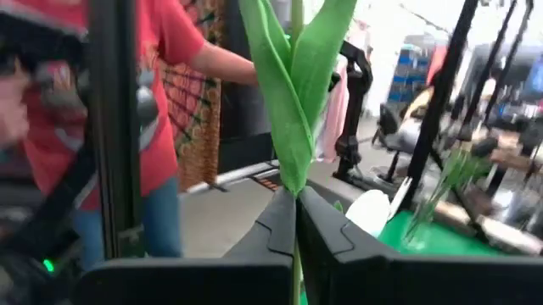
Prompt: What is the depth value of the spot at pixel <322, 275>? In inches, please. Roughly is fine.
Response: roughly 3 in

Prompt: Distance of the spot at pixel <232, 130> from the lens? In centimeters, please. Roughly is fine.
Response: roughly 286 cm

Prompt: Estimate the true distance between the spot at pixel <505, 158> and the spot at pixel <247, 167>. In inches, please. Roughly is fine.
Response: roughly 94 in

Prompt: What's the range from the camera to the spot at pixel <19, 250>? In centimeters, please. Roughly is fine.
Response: roughly 40 cm

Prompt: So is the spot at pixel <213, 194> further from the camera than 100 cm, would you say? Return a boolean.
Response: true

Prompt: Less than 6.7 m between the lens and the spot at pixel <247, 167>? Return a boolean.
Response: true

